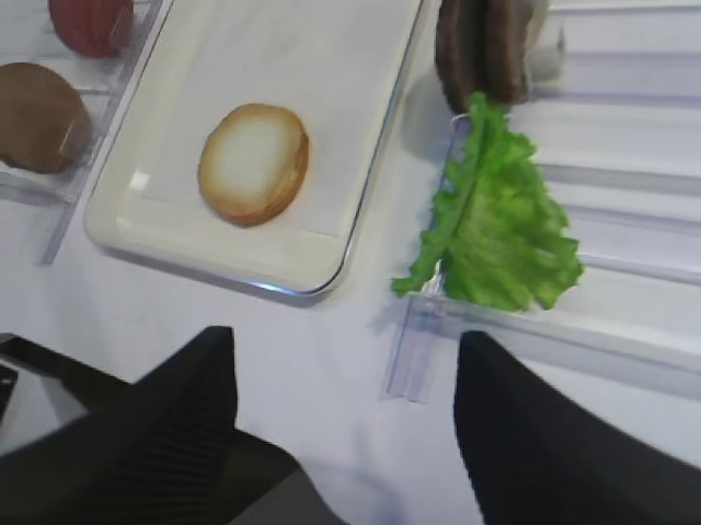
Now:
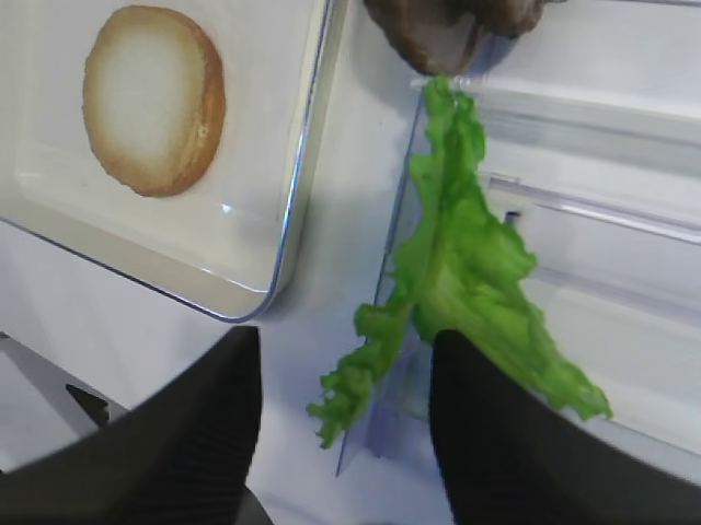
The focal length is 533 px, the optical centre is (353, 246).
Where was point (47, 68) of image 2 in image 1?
[165, 148]
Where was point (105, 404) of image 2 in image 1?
hidden
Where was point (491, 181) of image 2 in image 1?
hidden
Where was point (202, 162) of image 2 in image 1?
[286, 198]
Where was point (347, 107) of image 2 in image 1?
[396, 162]
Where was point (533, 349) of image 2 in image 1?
[534, 215]
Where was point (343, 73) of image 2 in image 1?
[393, 143]
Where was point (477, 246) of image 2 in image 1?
[502, 159]
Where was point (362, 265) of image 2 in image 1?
[401, 261]
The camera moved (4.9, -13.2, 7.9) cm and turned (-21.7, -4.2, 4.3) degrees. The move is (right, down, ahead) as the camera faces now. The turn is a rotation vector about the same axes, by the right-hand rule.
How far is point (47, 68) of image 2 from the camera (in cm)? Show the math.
Match in image 1: (165, 148)
Lens distortion: small
Corrected for the turn = (165, 148) rotated by (21.7, 4.2, -4.3) degrees = (168, -66)
Shift in y = -66 − 68 = -134 px
Pixels from centre = -66 − 246 = -312 px
Depth = (focal length × move down − pixels from centre × move ahead) / shift = (533 × (-13.2) − (-312) × 7.9) / (-134) = (-7035.6 − (-2464.8)) / (-134) = -4570.8 / (-134) = 34.1 cm
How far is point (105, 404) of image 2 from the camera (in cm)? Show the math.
Match in image 1: hidden, so can't triangulate
Depth ≈ 51.1 cm
